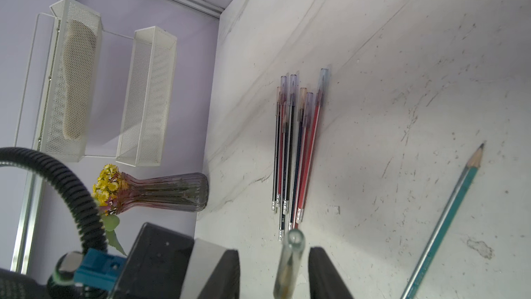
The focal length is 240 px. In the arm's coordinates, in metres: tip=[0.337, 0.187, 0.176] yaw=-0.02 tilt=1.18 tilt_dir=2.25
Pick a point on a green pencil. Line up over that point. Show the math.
Green pencil: pixel (437, 238)
Going straight down, the gripper lands at: (452, 240)
Error right in the picture ≈ -0.009 m
Error up in the picture ≈ 0.001 m
Picture right, in the arm's axes = (cos(yaw), sin(yaw)) = (cos(-0.02), sin(-0.02)) = (1.000, -0.020)
Picture up, in the arm's axes = (-sin(yaw), cos(yaw)) = (0.020, 1.000)
Move = error right · picture right + error up · picture up = -0.009 · (1.000, -0.020) + 0.001 · (0.020, 1.000) = (-0.009, 0.001) m
New position = tip + move = (0.337, 0.187) + (-0.009, 0.001) = (0.328, 0.188) m
Distance to move = √((-0.009)² + 0.001²) = 0.009 m
Lined up before the move (within 0.02 m)? 0.009 < 0.02, so yes
